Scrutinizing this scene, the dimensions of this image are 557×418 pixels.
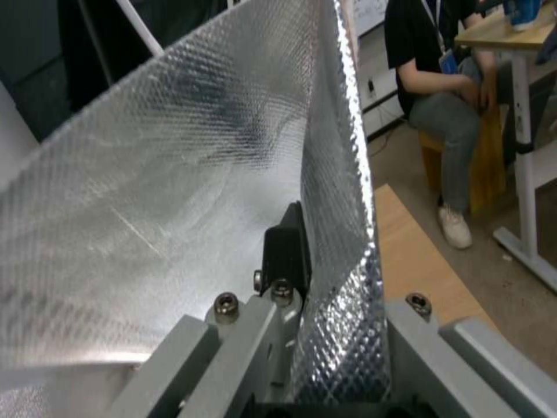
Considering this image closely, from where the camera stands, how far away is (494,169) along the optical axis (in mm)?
1492

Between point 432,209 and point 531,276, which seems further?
point 432,209

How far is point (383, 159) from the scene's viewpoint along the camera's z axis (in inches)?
95.94

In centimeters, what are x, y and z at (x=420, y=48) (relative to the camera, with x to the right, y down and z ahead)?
(70.8, -61.1, 140.8)

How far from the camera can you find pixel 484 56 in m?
1.33

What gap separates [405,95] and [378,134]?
1297 millimetres

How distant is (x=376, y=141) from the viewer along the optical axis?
8.937ft

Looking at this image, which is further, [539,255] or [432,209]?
[432,209]

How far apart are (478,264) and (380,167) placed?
1.15 metres

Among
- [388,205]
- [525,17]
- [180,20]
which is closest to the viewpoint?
[388,205]

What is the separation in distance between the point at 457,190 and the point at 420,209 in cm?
38.8

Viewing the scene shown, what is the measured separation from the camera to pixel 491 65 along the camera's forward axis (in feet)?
4.33

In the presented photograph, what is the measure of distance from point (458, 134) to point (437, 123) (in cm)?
10.7

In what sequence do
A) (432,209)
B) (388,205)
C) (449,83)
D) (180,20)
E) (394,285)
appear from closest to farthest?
1. (394,285)
2. (388,205)
3. (180,20)
4. (449,83)
5. (432,209)

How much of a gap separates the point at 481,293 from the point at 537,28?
791mm

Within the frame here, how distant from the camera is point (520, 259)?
1.20 m

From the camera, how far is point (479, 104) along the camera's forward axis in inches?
53.78

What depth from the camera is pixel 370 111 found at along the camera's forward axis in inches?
105.68

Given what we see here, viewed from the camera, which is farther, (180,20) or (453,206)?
(453,206)

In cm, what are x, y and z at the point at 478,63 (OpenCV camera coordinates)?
(97.1, -53.9, 136.5)

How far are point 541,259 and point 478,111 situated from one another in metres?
0.57

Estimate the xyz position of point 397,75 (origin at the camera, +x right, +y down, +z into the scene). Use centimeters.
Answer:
(64.9, -56.2, 155.7)

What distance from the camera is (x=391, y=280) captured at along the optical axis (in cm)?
46.7
